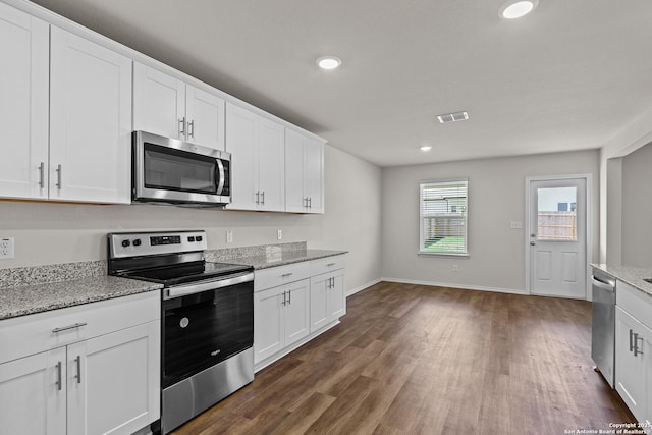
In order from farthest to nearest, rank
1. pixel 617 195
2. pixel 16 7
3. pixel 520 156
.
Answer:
1. pixel 520 156
2. pixel 617 195
3. pixel 16 7

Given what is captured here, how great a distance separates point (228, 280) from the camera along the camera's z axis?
2.42 meters

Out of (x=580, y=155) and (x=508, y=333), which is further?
(x=580, y=155)

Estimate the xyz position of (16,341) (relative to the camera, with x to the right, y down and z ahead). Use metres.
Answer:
(-1.30, 0.52, 1.42)

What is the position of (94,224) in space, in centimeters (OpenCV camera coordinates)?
(-156, 5, 227)

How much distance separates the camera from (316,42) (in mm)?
2236

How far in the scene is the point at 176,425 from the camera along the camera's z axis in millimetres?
2066

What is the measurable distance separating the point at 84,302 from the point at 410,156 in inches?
206

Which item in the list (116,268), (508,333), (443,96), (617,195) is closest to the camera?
(116,268)

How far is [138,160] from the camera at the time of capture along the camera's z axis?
215cm

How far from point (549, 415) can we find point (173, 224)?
3.06 meters

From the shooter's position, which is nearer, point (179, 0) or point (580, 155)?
point (179, 0)

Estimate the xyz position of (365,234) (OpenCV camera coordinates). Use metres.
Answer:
(0.73, 0.32, 6.31)

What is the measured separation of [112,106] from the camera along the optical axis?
2049mm

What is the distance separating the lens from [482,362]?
3053 mm

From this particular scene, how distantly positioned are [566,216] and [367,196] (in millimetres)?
3303

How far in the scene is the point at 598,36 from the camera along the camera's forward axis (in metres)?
2.12

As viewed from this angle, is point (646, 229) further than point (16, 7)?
Yes

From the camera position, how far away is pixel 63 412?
1.57 metres

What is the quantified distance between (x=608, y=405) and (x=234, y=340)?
2.65 meters

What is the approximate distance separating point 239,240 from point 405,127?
2.42 meters

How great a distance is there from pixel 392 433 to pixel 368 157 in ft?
15.2

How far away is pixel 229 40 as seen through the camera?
2215 millimetres
